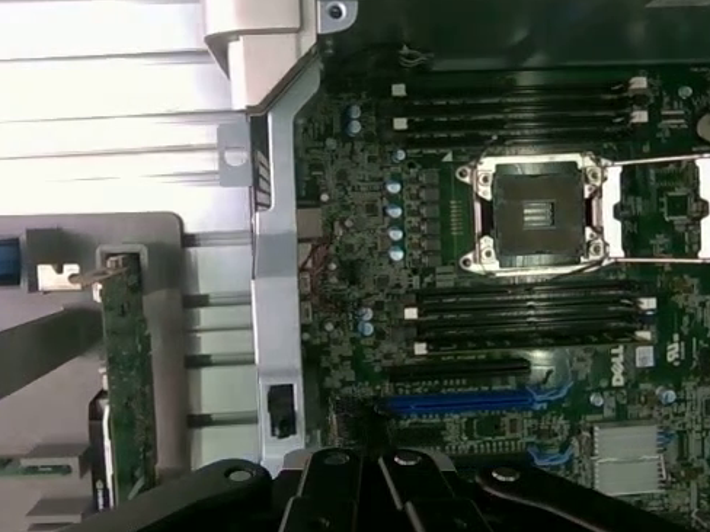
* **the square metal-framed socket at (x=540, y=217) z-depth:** 362 millimeters
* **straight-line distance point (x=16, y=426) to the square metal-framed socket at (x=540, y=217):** 361 millimeters
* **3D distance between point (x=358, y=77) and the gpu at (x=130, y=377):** 220 millimeters
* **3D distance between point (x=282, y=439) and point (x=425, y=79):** 232 millimeters
